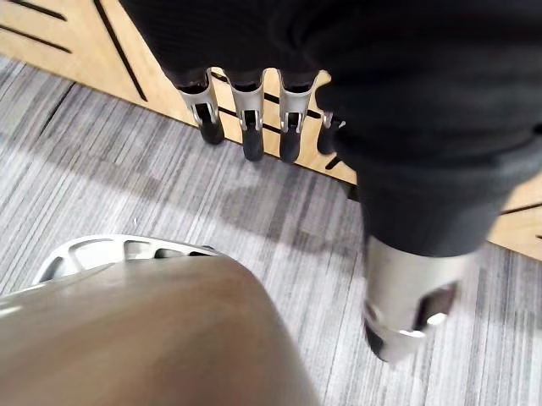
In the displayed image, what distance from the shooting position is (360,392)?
1.993 ft

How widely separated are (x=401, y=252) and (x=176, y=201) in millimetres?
660

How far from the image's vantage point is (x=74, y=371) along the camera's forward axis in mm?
115

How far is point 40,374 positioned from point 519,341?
3.334 ft

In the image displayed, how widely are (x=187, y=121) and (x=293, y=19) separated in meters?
0.67

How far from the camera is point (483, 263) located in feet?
2.44

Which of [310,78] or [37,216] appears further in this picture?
[37,216]

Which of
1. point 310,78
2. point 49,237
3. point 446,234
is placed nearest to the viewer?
point 446,234

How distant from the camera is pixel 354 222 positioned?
2.355ft

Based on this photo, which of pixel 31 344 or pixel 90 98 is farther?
pixel 90 98

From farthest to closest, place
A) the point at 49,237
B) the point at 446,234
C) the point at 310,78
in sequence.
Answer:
the point at 49,237 → the point at 310,78 → the point at 446,234

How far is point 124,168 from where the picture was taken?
665 millimetres

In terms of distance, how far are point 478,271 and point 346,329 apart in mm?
430

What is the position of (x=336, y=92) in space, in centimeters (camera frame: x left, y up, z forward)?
(-1.5, 2.9, 6.4)

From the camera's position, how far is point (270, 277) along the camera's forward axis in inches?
25.35

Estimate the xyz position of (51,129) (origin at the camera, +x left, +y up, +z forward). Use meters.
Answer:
(0.587, 0.209, 0.664)

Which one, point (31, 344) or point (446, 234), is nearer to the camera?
point (446, 234)

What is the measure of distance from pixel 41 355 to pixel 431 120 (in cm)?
18.2

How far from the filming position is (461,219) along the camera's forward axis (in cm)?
6.1

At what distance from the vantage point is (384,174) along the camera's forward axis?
63mm

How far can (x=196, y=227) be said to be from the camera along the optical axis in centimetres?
65.1

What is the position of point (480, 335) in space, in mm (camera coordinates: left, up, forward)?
(-547, -337, 690)

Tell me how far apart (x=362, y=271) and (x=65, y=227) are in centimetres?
74.3
